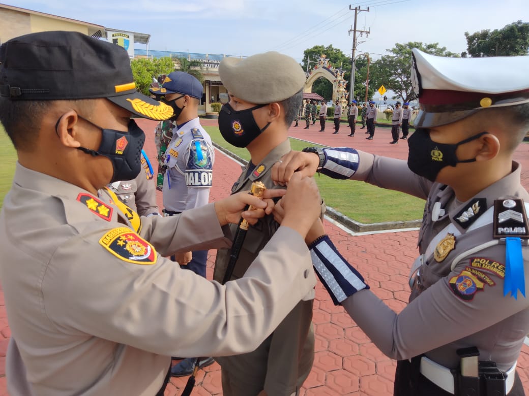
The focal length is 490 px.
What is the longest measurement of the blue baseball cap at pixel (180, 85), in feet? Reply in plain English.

It measures roughly 0.8ft.

